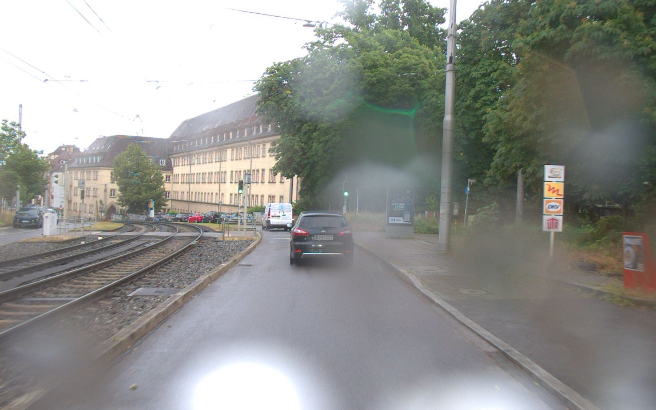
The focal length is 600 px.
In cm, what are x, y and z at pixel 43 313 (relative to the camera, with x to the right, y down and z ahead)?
(-371, 135, 779)

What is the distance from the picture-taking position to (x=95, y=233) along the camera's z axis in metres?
32.7

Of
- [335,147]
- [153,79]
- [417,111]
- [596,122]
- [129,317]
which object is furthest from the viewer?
[335,147]

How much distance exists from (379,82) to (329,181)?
912cm

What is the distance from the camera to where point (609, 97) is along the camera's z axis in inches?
557

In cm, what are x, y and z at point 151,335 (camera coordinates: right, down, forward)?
(-206, 145, 699)

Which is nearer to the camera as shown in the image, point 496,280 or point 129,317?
point 129,317

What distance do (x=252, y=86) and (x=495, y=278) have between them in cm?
4841

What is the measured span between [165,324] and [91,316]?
1330 millimetres

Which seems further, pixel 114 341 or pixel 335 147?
pixel 335 147

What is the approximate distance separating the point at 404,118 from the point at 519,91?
3573 cm

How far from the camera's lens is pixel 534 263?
44.4 feet

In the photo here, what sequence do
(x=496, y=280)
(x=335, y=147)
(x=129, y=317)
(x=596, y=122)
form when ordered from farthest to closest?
(x=335, y=147)
(x=596, y=122)
(x=496, y=280)
(x=129, y=317)

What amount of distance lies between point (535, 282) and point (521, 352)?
598 centimetres

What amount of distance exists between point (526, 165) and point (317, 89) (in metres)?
39.8

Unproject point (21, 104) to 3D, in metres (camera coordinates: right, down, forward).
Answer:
(-32.63, -10.15, 63.51)

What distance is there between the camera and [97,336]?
6511 millimetres

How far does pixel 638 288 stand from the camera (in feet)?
31.8

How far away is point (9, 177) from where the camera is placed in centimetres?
5083

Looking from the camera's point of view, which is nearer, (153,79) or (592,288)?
(592,288)

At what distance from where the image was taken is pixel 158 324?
7.62 metres

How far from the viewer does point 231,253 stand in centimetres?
1807

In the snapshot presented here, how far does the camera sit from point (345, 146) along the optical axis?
49.3 metres
